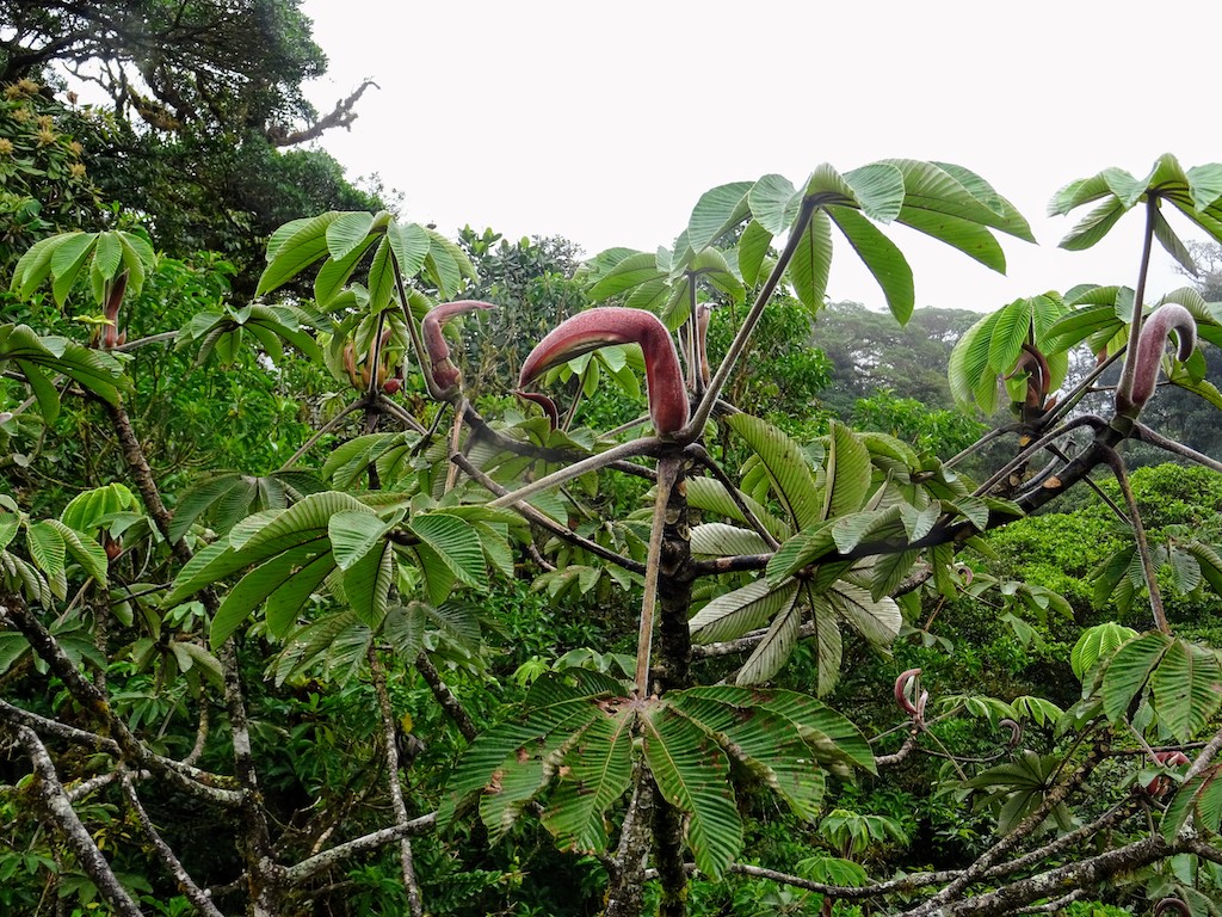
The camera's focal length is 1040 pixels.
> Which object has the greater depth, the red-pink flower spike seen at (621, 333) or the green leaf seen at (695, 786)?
Looks like the red-pink flower spike.
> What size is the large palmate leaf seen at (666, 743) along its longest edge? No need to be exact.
My estimate is 56 cm.
